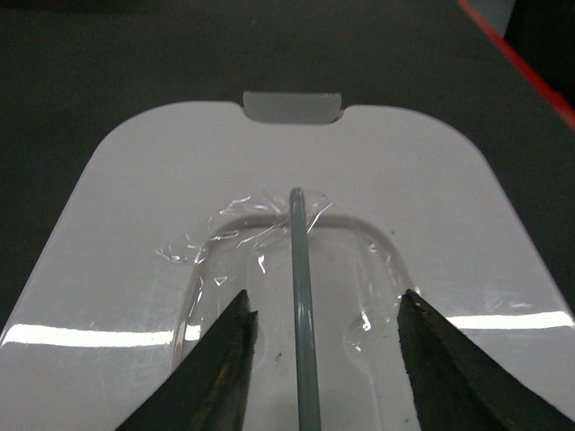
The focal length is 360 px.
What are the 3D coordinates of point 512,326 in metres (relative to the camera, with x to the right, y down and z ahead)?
(0.086, 0.040, 0.140)

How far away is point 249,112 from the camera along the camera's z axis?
22.4 centimetres

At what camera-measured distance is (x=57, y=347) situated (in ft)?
0.417

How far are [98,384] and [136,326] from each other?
0.86 inches

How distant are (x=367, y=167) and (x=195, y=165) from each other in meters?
0.092

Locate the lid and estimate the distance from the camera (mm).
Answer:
[134,224], 165 mm

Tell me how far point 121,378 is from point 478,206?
175 mm

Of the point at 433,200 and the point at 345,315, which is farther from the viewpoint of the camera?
the point at 433,200

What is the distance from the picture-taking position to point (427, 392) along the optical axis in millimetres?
82

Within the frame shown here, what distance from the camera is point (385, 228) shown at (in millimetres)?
169

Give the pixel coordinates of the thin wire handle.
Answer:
(300, 295)

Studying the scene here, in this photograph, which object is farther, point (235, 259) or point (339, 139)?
point (339, 139)

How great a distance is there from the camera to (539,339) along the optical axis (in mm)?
136

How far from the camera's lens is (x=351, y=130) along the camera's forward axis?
219 mm

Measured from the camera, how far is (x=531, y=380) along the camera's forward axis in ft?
0.418

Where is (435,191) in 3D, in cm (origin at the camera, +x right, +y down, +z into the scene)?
(7.4, -1.7, 18.8)

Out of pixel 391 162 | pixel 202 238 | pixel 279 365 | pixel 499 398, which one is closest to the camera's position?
pixel 499 398

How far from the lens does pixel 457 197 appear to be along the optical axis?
0.187 meters

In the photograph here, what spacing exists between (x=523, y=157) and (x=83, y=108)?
0.531m
